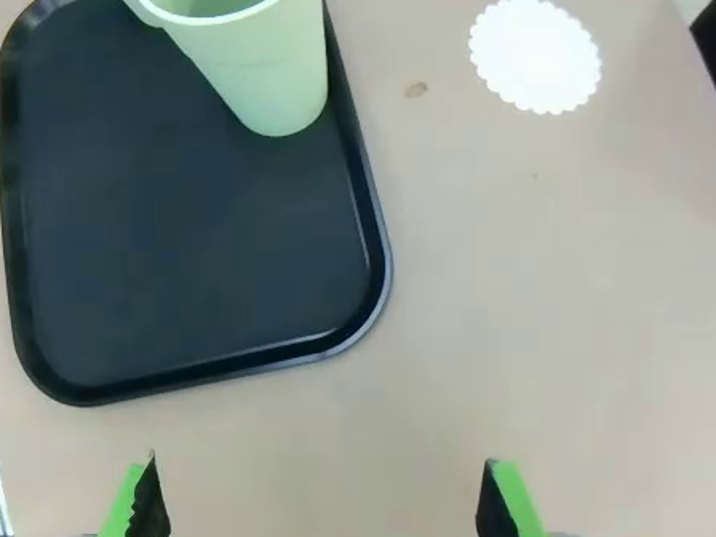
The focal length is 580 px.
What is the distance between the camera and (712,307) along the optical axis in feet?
1.16

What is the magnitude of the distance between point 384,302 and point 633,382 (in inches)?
6.84

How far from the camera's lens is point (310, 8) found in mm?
252

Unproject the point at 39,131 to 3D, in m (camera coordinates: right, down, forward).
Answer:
(-0.240, -0.110, 0.389)

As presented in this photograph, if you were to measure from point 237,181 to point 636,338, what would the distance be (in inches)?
11.12

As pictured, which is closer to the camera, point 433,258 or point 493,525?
point 493,525

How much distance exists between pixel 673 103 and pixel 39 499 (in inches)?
21.43

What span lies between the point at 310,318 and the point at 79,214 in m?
0.18

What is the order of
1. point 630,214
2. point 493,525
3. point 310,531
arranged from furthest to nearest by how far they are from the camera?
point 630,214 → point 310,531 → point 493,525

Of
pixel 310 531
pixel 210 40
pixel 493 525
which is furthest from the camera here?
pixel 310 531

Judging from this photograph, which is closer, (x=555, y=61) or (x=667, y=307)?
(x=667, y=307)

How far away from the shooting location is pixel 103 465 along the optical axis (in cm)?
34.9

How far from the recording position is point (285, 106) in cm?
32.9

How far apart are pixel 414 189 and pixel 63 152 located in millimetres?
255

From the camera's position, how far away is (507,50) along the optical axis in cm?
38.6

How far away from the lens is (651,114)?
376 mm

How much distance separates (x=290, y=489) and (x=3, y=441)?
215 mm

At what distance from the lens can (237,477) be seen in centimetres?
34.5

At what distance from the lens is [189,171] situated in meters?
0.38

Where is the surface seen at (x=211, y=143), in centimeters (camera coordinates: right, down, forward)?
(-9.7, -8.6, 37.9)

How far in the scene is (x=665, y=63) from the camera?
0.38m

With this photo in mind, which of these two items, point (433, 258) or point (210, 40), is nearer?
point (210, 40)

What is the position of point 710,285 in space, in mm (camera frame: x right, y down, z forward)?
(247, 6, 356)
